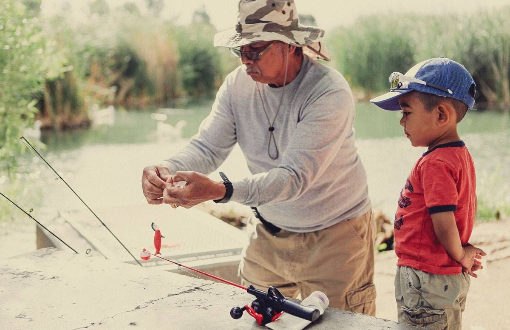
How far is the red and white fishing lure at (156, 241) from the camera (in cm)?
215.4
